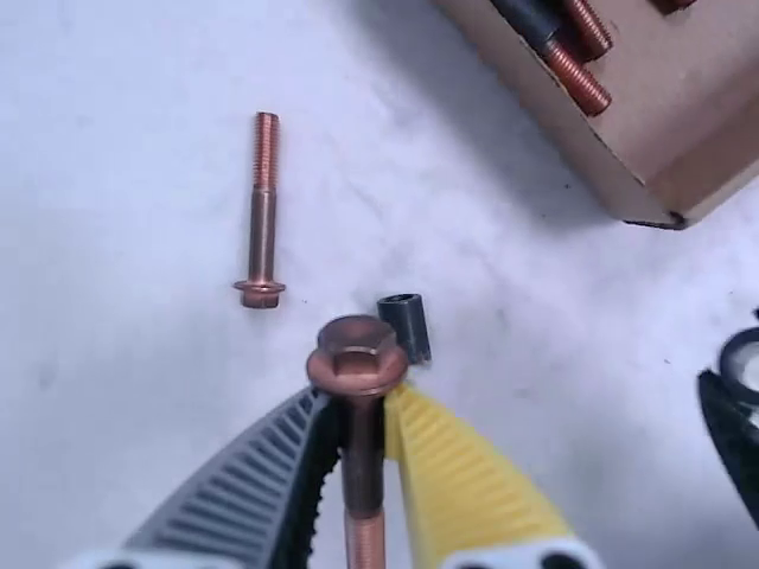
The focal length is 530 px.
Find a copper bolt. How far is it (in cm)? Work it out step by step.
Location: (262, 291)
Opposite edges: (260, 113), (260, 307)
Size in pixels = 307 - 113 = 194 px
Real size ≈ 7.3 cm
Depth = focal length × real size / size in pixels = 530 × 7.3 / 194 = 19.9 cm
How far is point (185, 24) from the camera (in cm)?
20.0
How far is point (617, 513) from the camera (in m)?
0.228
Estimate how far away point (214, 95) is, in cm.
20.5
